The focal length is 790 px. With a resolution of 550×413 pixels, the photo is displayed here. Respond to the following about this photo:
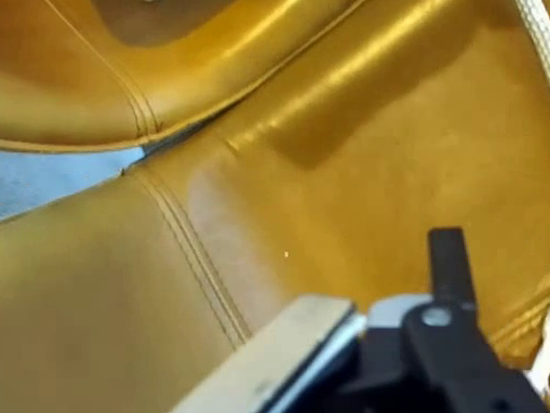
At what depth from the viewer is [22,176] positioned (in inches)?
34.98

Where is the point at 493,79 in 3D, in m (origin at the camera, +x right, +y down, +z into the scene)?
(0.132, -0.077, 0.466)

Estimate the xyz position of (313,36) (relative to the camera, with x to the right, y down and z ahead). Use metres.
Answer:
(0.025, -0.106, 0.497)

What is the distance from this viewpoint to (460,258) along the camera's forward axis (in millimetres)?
148

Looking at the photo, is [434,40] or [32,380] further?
[434,40]

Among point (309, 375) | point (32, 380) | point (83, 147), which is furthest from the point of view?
point (83, 147)

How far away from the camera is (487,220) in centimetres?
46.7

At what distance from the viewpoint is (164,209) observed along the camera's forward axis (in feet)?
1.621

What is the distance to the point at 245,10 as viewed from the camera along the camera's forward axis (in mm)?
502

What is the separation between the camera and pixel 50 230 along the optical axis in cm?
41.8

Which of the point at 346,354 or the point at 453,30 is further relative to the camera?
the point at 453,30

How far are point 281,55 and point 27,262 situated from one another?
0.646 ft

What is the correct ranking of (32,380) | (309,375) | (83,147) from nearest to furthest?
(309,375), (32,380), (83,147)

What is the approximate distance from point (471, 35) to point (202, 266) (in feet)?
0.704

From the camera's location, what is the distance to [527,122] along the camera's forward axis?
0.461m

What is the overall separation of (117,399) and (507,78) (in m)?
0.280

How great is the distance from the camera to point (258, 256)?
496mm

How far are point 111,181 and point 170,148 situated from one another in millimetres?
40

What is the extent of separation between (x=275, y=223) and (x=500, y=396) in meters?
0.404

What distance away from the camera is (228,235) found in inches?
19.58

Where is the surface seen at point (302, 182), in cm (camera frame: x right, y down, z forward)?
(1.7, -1.5, 49.6)

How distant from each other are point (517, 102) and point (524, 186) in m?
0.052

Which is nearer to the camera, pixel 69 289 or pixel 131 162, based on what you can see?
pixel 69 289
